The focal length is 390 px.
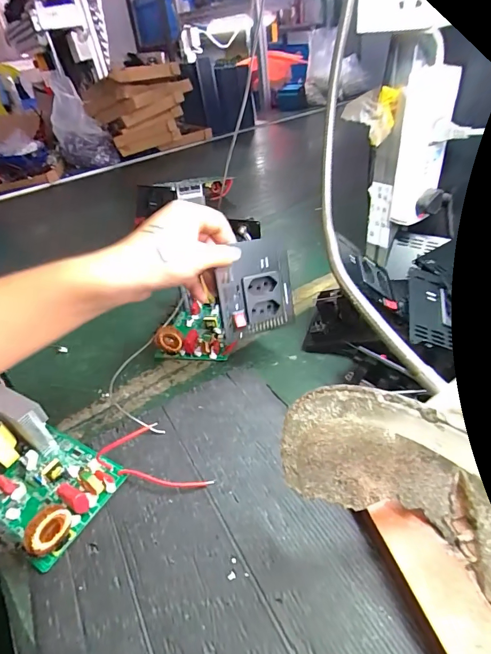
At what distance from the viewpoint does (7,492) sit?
1.166 feet

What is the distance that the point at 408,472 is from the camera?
11.40 inches

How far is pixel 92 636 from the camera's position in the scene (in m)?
0.268

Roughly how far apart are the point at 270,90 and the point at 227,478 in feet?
6.713

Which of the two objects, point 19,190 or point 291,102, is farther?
point 291,102

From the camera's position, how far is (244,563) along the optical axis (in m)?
0.294

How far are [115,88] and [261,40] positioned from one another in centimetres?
79.3

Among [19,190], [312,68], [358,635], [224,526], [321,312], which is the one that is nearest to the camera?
[358,635]

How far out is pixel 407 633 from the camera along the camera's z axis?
0.250 m

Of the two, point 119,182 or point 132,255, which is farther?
point 119,182

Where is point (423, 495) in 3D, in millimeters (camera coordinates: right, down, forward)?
(132, 125, 286)

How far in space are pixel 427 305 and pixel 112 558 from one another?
1.173ft

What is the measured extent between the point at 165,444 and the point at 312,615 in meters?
0.193

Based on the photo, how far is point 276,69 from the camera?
1856mm

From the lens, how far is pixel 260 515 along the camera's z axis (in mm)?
320

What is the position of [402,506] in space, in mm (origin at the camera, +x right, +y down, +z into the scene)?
(120, 137, 294)

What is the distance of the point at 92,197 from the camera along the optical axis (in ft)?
4.436

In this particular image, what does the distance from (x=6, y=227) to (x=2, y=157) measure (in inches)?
12.50

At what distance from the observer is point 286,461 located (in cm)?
27.7

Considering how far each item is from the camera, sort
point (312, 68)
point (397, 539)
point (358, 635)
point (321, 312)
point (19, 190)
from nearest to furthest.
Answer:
point (358, 635) < point (397, 539) < point (321, 312) < point (19, 190) < point (312, 68)

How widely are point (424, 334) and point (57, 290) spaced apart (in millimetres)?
318

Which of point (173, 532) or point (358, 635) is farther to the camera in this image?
point (173, 532)

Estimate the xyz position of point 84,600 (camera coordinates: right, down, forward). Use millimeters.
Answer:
(-119, 202, 286)
